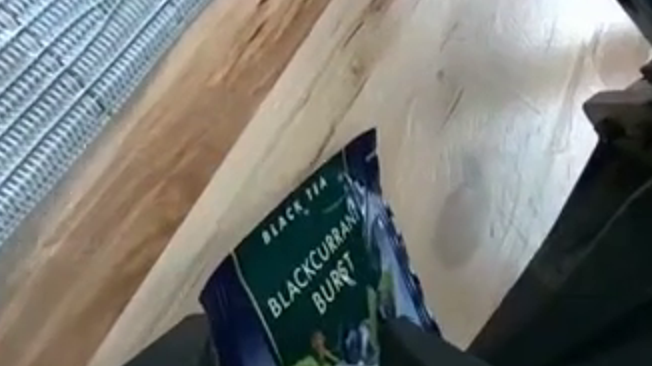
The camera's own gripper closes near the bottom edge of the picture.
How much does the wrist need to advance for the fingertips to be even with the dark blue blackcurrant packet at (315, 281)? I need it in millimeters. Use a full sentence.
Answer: Along where the gripper points, the separation between its tips and the dark blue blackcurrant packet at (315, 281) is 16 millimeters.
